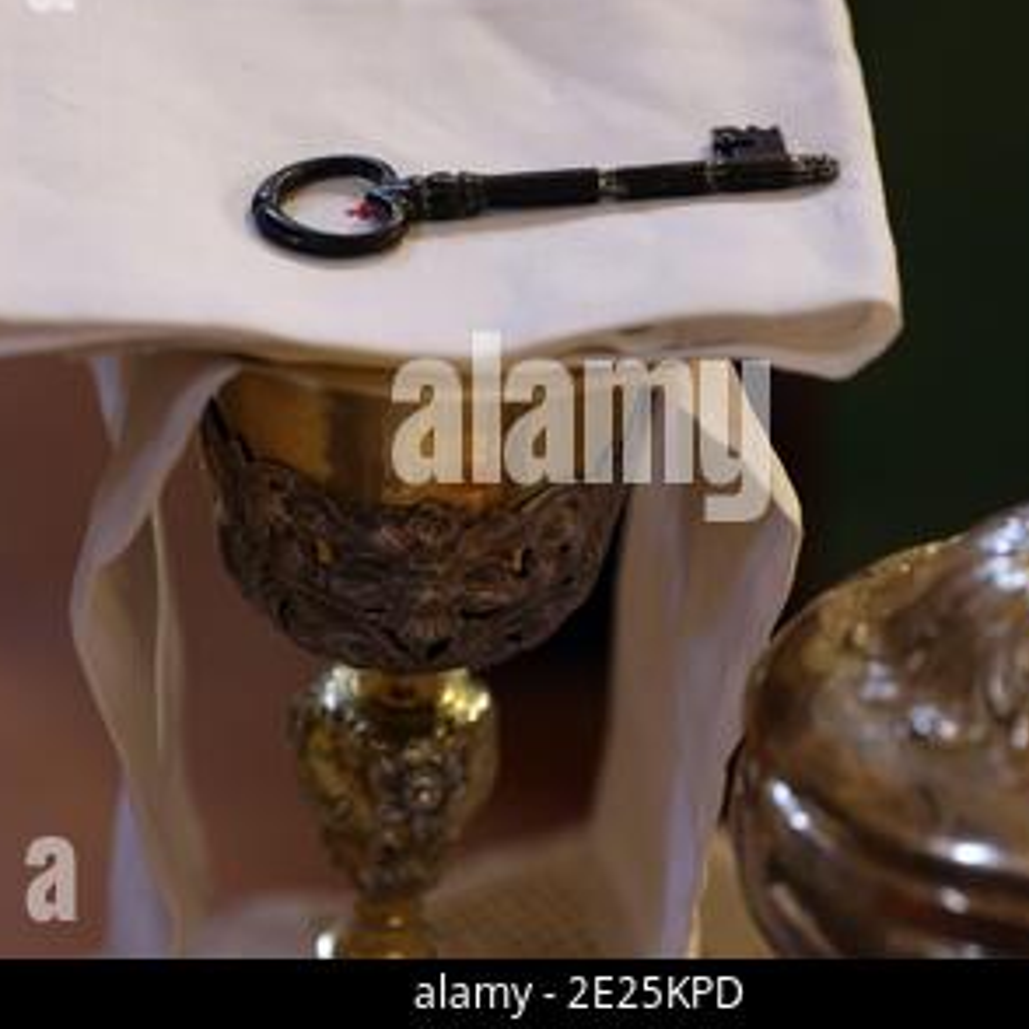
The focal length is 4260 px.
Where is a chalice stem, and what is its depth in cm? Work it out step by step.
Position in the image: (393, 792)
Edge pixels: (379, 957), (400, 677)
Size in the image = √((400 − 379)² + (957 − 677)²) = 281 px
Physical size ≈ 6.3 cm
Depth = focal length × physical size / size in the image = 4260 × 6.3 / 281 = 95.5 cm
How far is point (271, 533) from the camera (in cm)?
87.9
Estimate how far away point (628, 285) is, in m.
0.846
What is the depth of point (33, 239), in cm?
83.9
